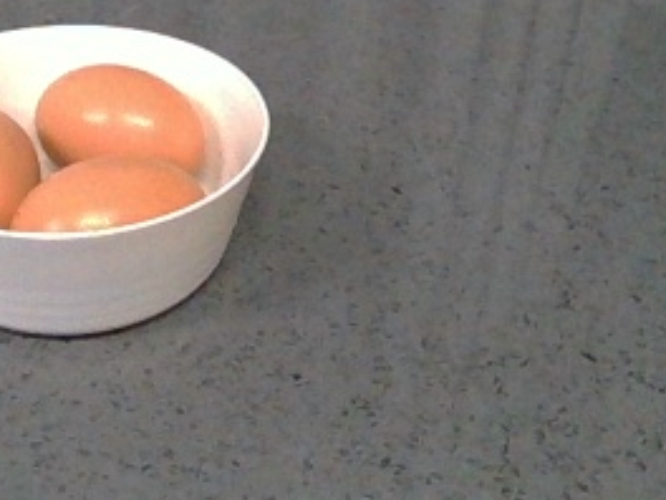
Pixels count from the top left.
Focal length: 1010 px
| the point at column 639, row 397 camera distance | 0.290 m |
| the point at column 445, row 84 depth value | 0.425 m |
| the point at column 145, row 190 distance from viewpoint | 0.269 m |
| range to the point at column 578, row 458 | 0.270 m |
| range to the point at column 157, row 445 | 0.255 m |
